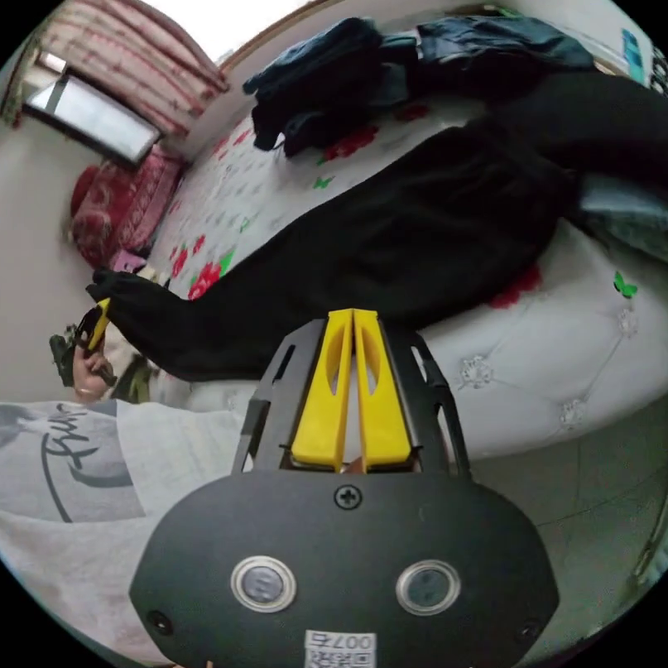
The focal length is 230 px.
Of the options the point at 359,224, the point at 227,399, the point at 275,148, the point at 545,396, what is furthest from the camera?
the point at 275,148

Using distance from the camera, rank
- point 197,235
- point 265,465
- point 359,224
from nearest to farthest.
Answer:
1. point 265,465
2. point 359,224
3. point 197,235

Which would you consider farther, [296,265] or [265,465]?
[296,265]

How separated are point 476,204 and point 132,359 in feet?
3.27

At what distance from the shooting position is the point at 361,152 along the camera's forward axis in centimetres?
35.7

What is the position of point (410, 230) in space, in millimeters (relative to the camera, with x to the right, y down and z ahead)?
(88, -119, 244)

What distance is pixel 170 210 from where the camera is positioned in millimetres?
1183

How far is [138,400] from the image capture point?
592 millimetres

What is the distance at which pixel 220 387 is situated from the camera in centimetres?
39.1

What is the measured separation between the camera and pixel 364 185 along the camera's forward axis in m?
0.30

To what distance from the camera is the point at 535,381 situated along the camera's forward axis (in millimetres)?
162

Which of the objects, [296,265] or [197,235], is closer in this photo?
[296,265]

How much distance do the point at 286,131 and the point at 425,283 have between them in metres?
0.50

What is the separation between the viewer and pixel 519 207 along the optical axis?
166 mm

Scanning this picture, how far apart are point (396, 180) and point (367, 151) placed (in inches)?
6.13

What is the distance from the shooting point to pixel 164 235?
1063 millimetres

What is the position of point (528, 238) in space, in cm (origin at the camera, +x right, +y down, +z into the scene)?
(19.3, -9.1, 16.9)

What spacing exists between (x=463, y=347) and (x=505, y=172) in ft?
0.64

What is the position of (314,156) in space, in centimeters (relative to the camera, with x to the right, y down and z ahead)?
(-4.6, -39.9, 43.2)

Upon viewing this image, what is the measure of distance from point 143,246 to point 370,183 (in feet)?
5.11

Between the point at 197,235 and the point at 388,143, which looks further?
the point at 197,235

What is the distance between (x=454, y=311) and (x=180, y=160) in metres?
2.15

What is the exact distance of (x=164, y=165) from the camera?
1171 mm
